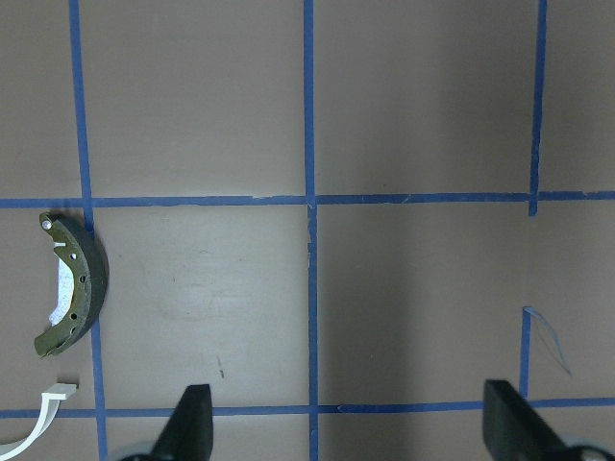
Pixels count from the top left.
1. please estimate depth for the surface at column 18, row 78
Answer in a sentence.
It's 18.1in away.
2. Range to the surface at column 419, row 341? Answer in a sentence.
It's about 19.8in away.
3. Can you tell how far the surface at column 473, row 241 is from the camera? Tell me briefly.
Approximately 19.3in.
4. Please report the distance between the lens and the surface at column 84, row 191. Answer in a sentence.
It's 18.7in away.
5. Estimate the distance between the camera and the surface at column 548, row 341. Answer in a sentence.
Its depth is about 19.9in.
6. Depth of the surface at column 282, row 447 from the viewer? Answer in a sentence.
I'd estimate 20.2in.
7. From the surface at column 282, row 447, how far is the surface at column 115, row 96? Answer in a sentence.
The distance is about 16.9in.
